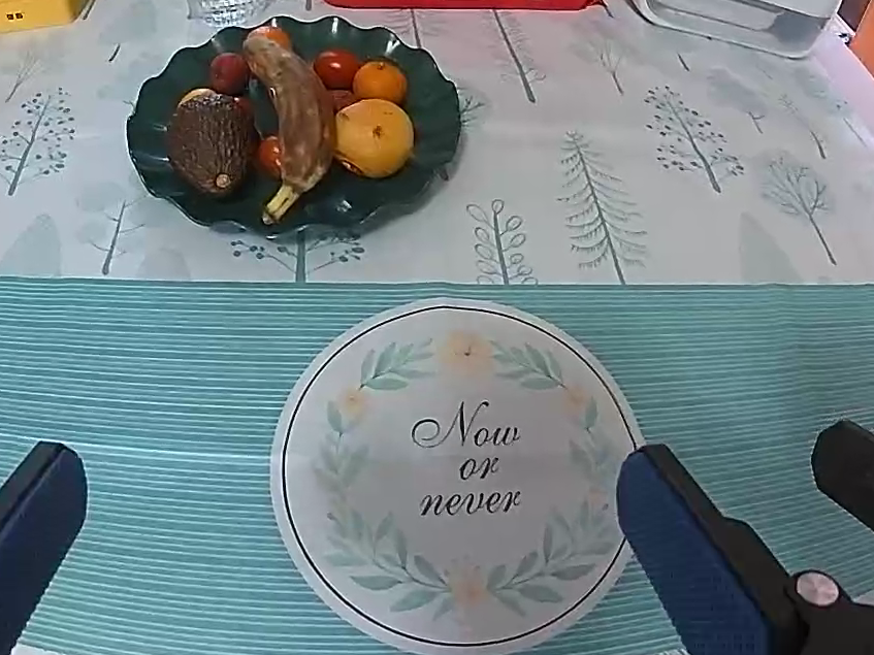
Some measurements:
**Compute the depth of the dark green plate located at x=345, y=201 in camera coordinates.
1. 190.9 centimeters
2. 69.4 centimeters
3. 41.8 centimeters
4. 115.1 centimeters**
3

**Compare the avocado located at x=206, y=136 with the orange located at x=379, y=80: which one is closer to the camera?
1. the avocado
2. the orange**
1

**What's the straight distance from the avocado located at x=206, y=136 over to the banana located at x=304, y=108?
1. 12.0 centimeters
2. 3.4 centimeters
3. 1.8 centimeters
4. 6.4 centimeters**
4

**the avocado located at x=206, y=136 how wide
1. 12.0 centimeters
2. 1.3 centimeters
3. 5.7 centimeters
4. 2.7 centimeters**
3

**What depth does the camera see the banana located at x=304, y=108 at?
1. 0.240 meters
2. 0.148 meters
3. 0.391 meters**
3

